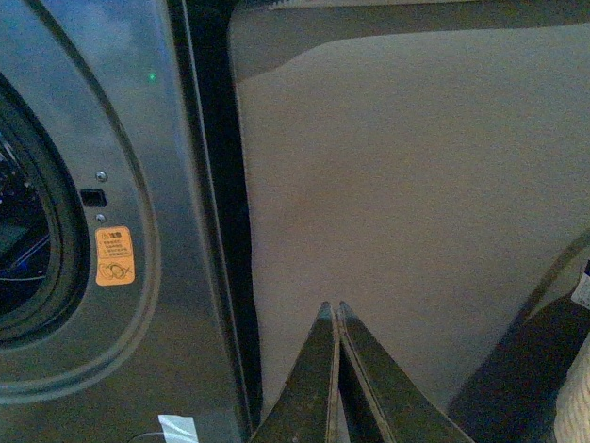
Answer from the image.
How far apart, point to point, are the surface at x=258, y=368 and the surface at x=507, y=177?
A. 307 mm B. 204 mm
A. 307 mm
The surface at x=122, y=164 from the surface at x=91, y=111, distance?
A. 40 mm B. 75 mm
A. 40 mm
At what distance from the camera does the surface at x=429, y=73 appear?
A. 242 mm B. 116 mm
A. 242 mm
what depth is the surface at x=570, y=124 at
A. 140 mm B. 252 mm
B. 252 mm
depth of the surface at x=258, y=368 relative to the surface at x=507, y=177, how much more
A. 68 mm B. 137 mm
B. 137 mm
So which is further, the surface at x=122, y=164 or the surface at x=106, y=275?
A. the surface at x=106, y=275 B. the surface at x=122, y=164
A. the surface at x=106, y=275
